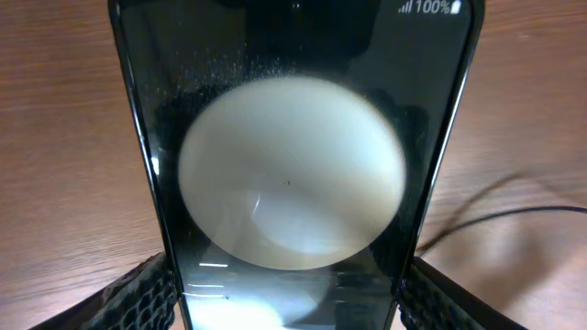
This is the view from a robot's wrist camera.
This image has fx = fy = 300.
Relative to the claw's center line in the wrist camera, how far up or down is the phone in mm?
up 58
